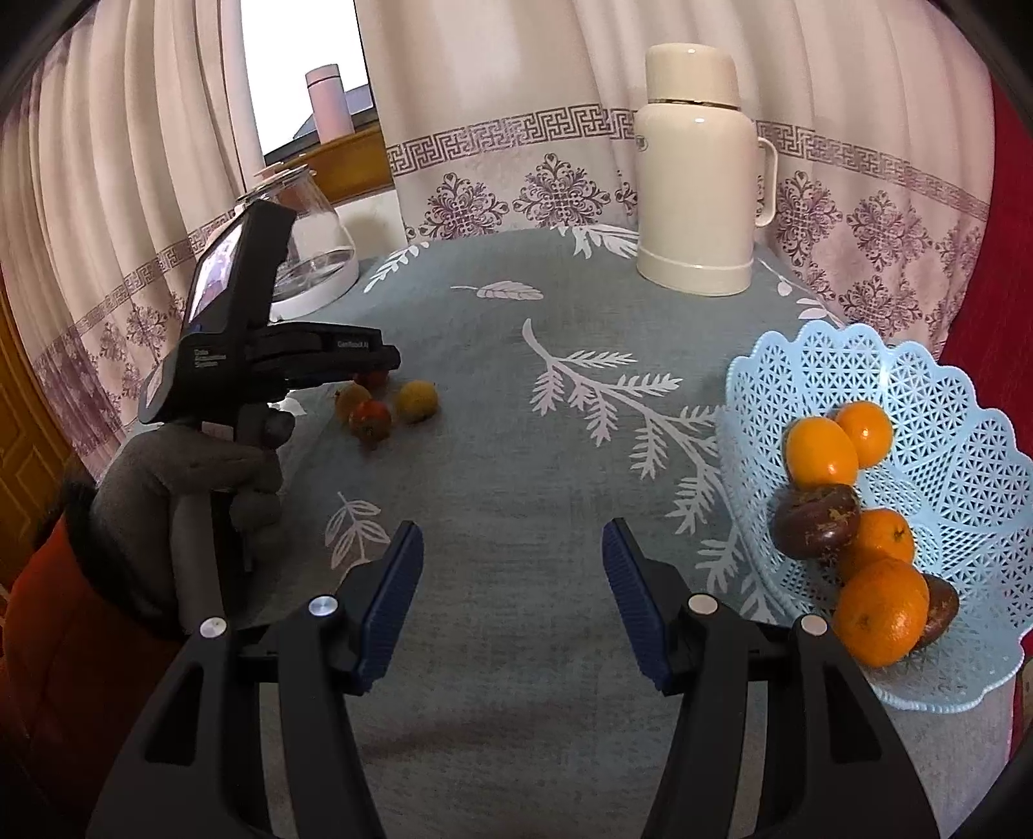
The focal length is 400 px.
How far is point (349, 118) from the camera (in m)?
0.498
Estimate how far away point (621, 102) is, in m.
0.413
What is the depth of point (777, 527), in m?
0.135
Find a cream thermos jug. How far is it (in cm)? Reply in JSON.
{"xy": [697, 155], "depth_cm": 25.2}
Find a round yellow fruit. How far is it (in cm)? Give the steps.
Pixel: (418, 397)
Opposite edges: (395, 406), (437, 396)
Size in the image = √((437 − 395)² + (406 − 396)²) = 43 px
Real size ≈ 2.8 cm
Depth = focal length × real size / size in the image = 400 × 2.8 / 43 = 26.0 cm
